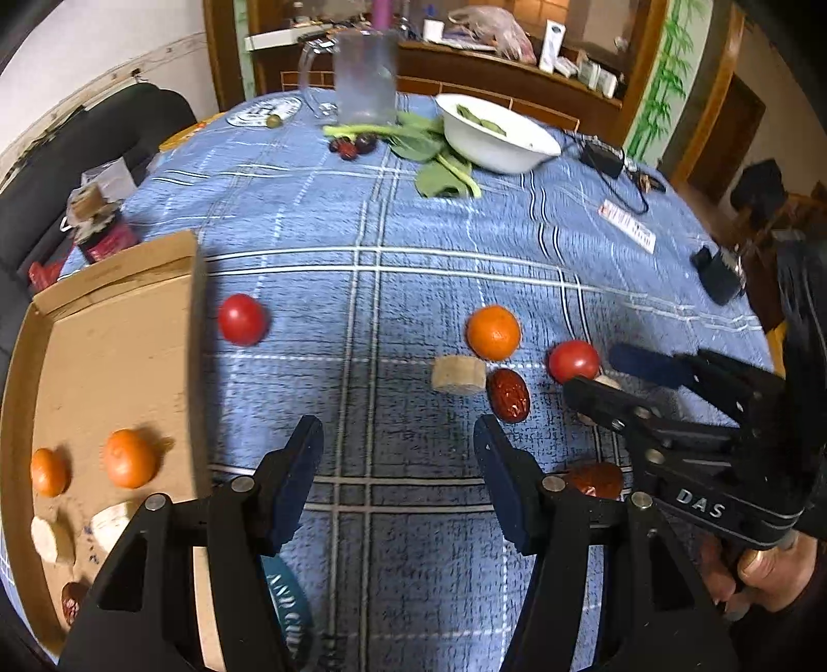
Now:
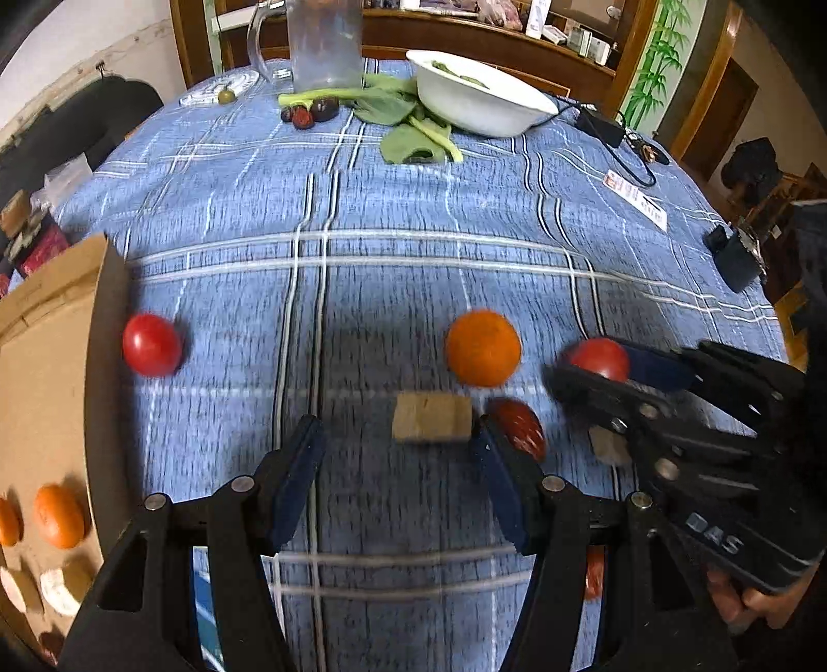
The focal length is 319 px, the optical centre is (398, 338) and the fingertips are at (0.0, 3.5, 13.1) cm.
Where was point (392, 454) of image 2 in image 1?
[428, 403]
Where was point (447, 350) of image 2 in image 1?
[467, 335]
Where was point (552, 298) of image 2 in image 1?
[546, 303]
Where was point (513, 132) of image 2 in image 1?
[523, 170]
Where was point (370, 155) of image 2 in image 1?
[407, 188]
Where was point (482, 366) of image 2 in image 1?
[492, 344]
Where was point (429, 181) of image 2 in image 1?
[454, 211]
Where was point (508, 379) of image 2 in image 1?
[511, 357]
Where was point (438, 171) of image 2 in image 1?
[461, 204]
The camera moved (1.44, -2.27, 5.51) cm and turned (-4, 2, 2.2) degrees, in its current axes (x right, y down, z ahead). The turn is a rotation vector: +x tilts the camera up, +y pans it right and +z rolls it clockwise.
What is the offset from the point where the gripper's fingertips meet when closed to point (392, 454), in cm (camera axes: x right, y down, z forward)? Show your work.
Match in image 1: (428, 403)
Lens distortion: small
With the camera's turn undone = (428, 403) rotated by (4, -2, -2.2) degrees = (419, 379)
Disparity in y = 379 - 454 = -75 px
Pixels from centre = 379 - 338 = 41 px
Depth = (focal length * move down - pixels from centre * move ahead) / disparity = (319 * (-2.27) - 41 * 5.51) / (-75) = (-724.13 - 225.91) / (-75) = -950.04 / (-75) = 12.7 cm
Right of the camera ~ -0.3 cm
Down from the camera ~ 4.8 cm
Offset = (right, down, depth) - fingertips = (-0.3, 4.8, 12.7) - (0.0, 3.5, 13.1) = (-0.3, 1.3, -0.4) cm
Between the fingers? maybe
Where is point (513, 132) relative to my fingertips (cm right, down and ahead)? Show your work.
Match in image 1: (523, 170)
Lens distortion: too large to triangulate
Depth ~ 23.3 cm
Right of the camera ~ 10.5 cm
Down from the camera ~ -18.8 cm
Offset = (right, down, depth) - fingertips = (10.5, -18.8, 23.3) - (0.0, 3.5, 13.1) = (10.5, -22.3, 10.2) cm
Between the fingers? no
